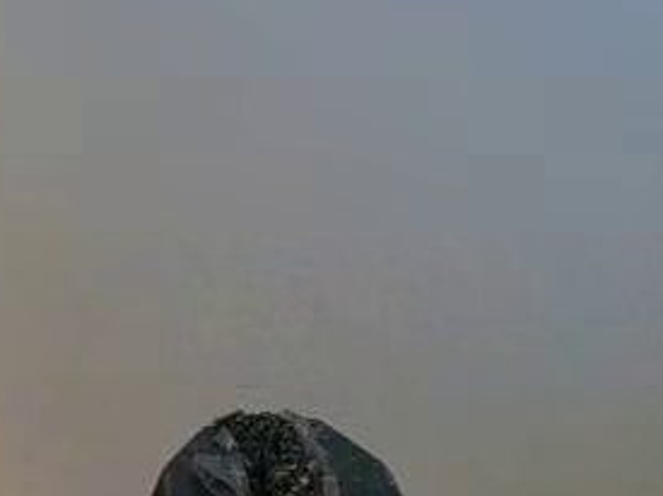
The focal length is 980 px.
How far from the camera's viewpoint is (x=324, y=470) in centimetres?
8.9

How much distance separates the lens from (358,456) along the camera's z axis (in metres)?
0.097

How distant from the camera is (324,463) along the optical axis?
0.091 metres

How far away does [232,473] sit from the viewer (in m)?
0.090
